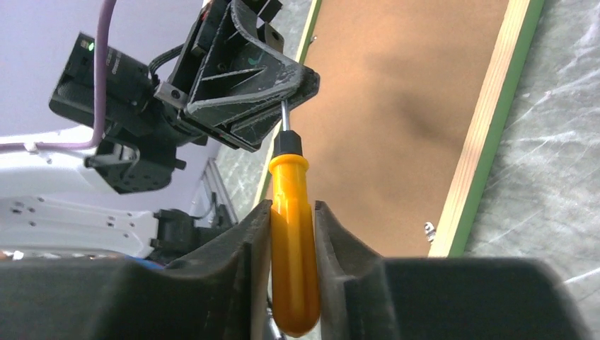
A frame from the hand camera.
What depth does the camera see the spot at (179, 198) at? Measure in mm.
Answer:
~834 mm.
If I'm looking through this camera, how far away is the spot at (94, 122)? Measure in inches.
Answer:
~9.5 in.
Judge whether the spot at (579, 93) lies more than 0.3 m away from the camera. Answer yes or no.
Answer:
No.
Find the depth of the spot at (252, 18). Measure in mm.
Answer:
~227 mm.
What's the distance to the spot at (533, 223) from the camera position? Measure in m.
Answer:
~0.205 m.
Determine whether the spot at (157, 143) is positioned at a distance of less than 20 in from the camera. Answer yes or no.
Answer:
Yes.
